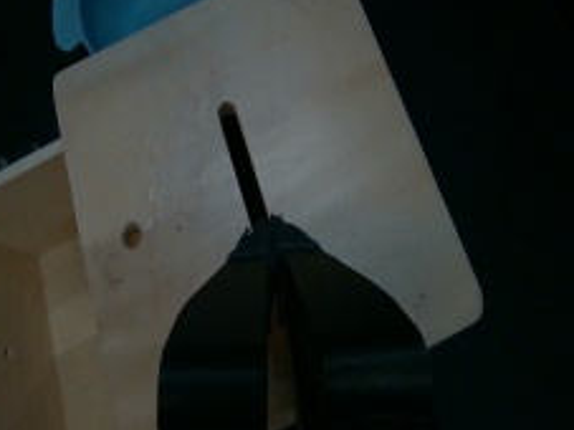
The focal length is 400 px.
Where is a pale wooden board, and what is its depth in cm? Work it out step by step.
Position in the image: (337, 150)
Edge pixels: (89, 281), (417, 142)
Span in pixels = sqrt((417 - 89)^2 + (281 - 142)^2) = 356 px
True span ≈ 14.6 cm
Depth = focal length * true span / span in pixels = 400 * 14.6 / 356 = 16.4 cm
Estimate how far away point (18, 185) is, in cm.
20.2
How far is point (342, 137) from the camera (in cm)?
17.1
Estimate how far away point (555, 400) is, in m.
0.23
